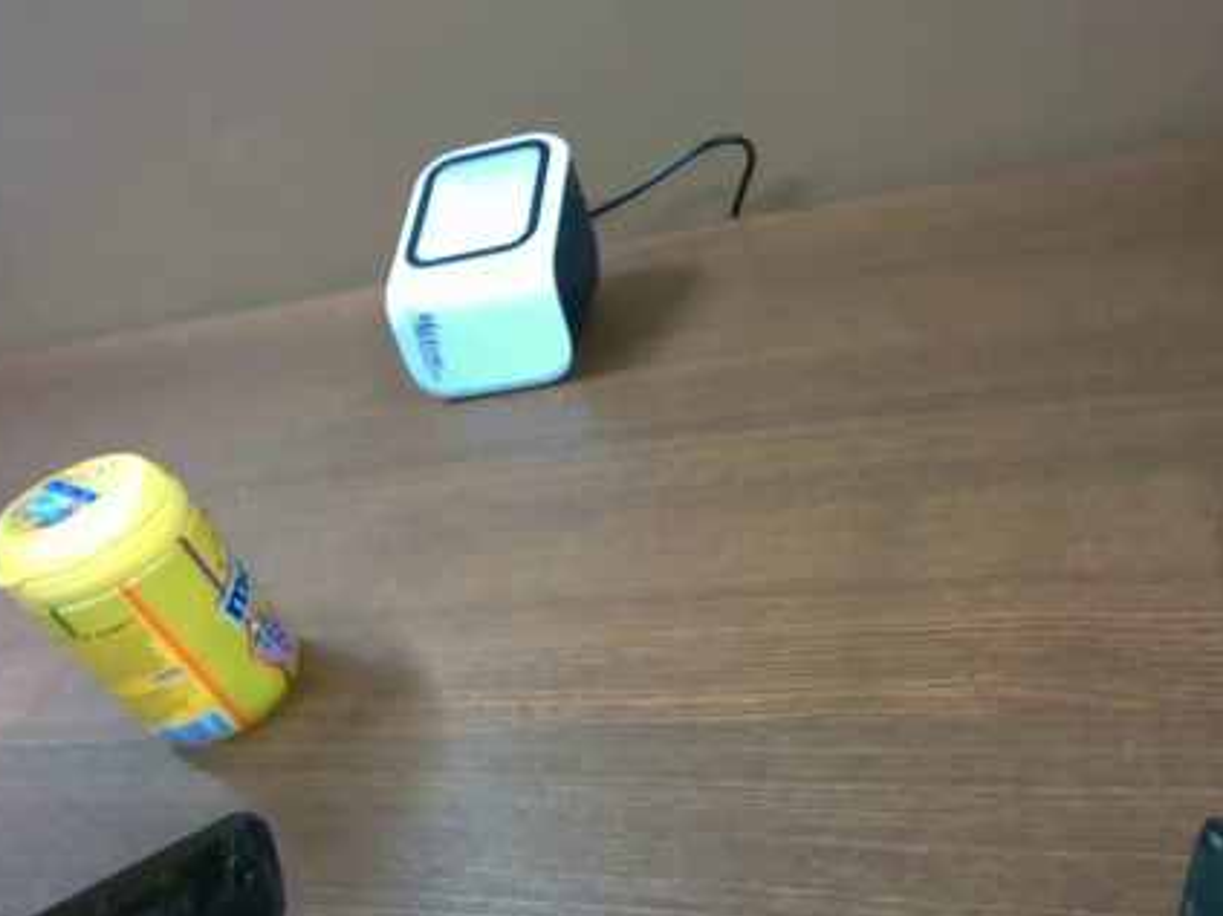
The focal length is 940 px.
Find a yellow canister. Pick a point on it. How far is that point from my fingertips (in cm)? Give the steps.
Where the fingertips would meet: pixel (732, 861), depth ~ 9.5 cm
Yellow canister: pixel (117, 564), depth ~ 27.6 cm
Forward = object depth - fingertip depth = 27.6 - 9.5 = 18.1 cm
Right of the fingertips ~ -18.3 cm
Down from the fingertips ~ -2.1 cm
Total distance = sqrt(forward**2 + right**2 + down**2) = sqrt(18.1**2 + (-18.3)**2 + (-2.1)**2) = 25.8 cm
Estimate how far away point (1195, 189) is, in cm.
46.7
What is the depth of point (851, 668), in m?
0.284
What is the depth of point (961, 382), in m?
0.387
